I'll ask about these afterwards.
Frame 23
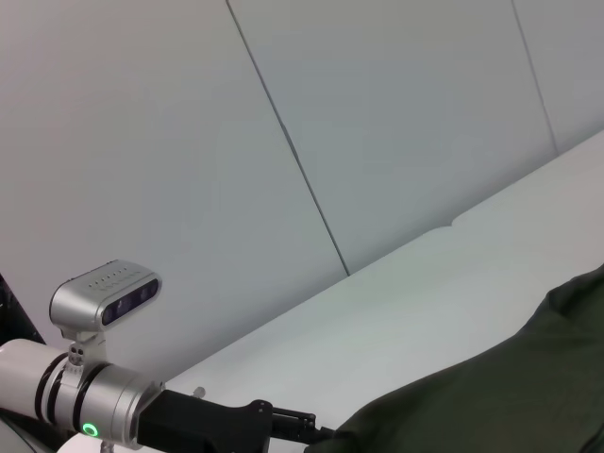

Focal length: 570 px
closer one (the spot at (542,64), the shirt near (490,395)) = shirt near (490,395)
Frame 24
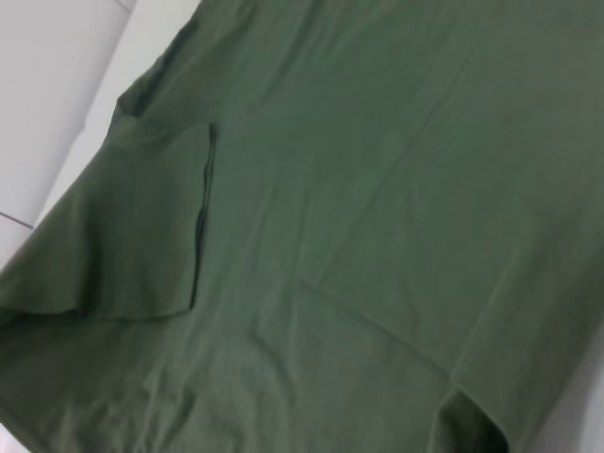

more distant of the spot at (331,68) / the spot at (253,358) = spot at (331,68)
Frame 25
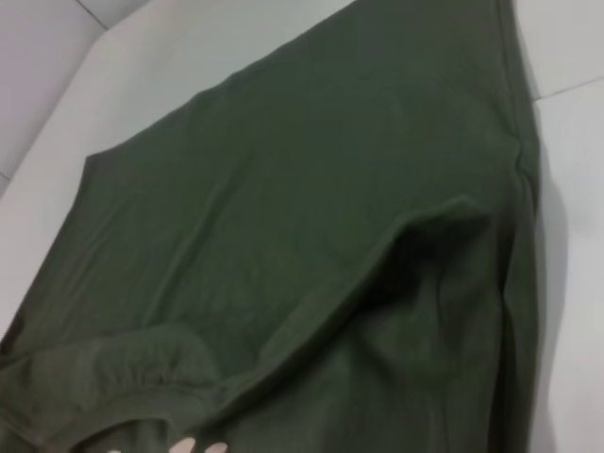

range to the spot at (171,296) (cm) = 45
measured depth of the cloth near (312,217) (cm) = 40
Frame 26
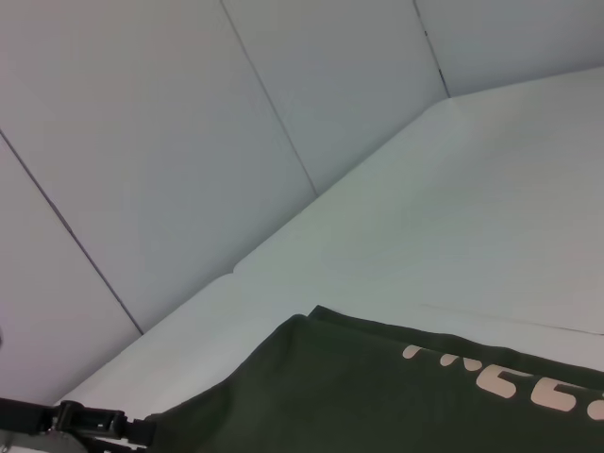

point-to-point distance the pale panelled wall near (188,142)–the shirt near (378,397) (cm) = 55
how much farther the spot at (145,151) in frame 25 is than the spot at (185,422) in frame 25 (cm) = 30
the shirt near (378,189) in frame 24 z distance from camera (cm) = 32
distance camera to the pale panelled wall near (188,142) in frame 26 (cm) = 89
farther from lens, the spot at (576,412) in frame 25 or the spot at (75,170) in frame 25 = spot at (75,170) in frame 25
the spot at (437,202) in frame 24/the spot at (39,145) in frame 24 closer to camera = spot at (437,202) in frame 24
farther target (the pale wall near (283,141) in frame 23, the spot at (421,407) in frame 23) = pale wall near (283,141) in frame 23
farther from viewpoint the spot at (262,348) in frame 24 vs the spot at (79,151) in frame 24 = spot at (79,151) in frame 24
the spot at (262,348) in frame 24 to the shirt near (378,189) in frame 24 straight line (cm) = 11
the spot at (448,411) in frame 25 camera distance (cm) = 25
